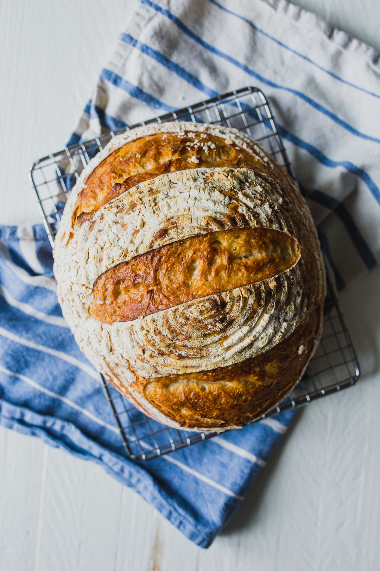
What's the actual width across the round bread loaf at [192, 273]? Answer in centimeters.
Around 24.0cm, I'd say.
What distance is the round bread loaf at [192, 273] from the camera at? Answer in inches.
The camera is 19.1in from the round bread loaf at [192, 273].
